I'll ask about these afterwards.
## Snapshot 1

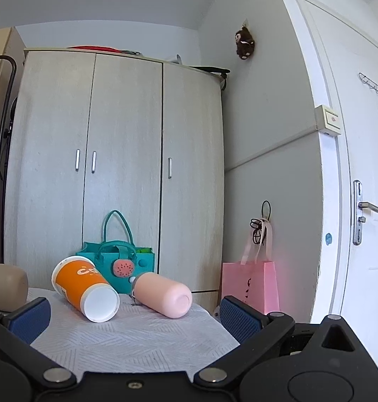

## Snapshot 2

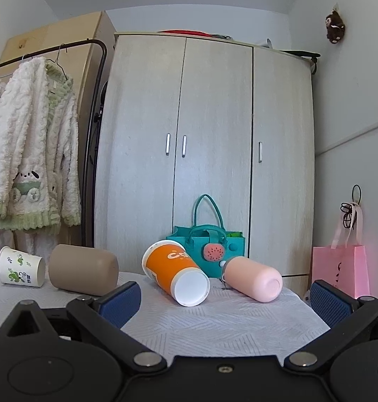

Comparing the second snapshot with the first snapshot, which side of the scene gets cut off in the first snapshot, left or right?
left

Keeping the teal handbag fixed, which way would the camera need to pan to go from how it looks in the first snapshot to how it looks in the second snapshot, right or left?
left

